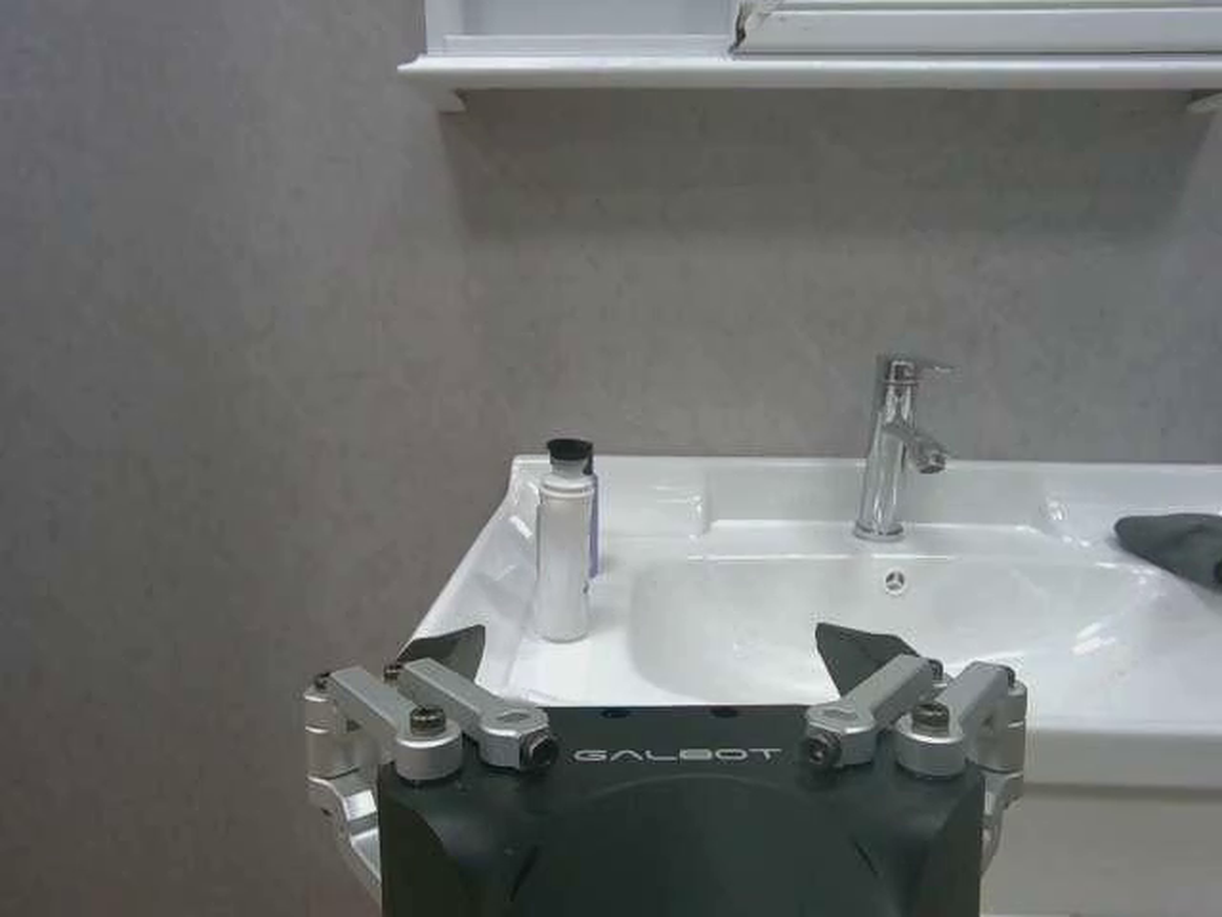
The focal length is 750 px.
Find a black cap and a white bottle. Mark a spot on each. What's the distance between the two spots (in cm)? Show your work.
Black cap: pixel (566, 449), depth: about 52.2 cm
White bottle: pixel (566, 488), depth: about 51.7 cm
Difference across the image: about 2.6 cm
Depth difference = 52.2 - 51.7 = 0.5 cm
Total distance = sqrt(difference across the image^2 + depth difference^2) = sqrt(2.6^2 + 0.5^2) = 2.6 cm
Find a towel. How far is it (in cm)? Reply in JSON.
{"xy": [1180, 543], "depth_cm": 68.2}
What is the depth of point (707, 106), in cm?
74.9
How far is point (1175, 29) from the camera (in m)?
0.62
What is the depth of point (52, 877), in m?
1.00
